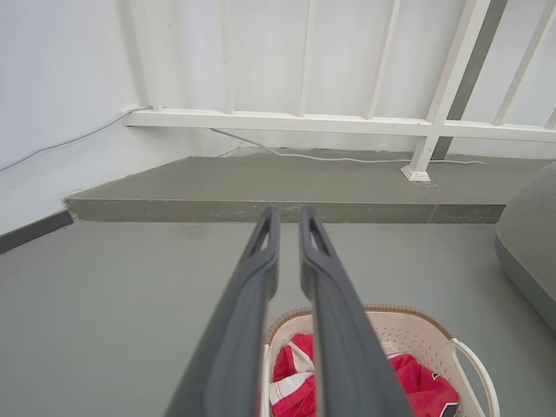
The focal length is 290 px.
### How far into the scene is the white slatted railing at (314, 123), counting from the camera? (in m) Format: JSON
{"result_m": 0.744}

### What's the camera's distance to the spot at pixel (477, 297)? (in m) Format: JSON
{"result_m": 0.615}

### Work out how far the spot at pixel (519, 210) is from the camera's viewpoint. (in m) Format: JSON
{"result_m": 0.571}

